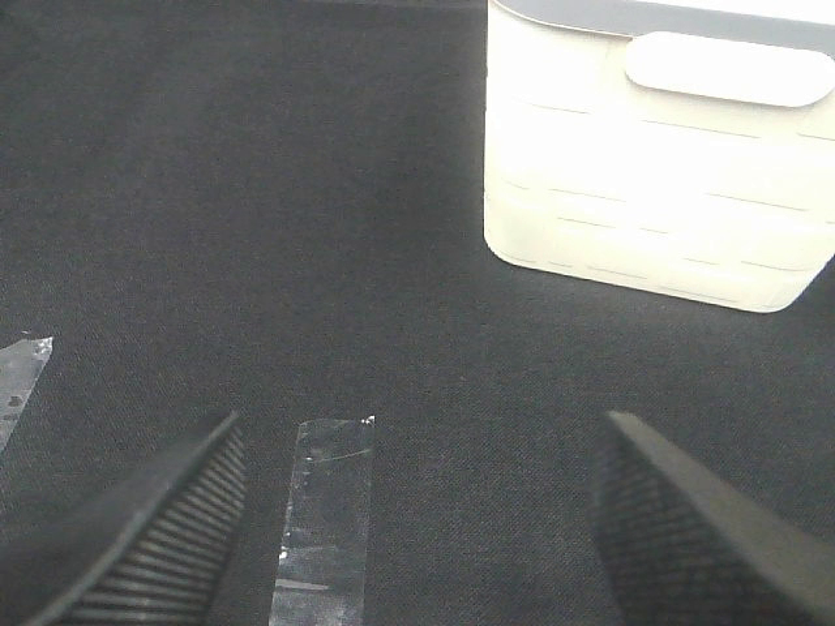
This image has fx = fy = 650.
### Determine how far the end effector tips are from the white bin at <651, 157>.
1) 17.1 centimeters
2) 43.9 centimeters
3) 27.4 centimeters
3) 27.4 centimeters

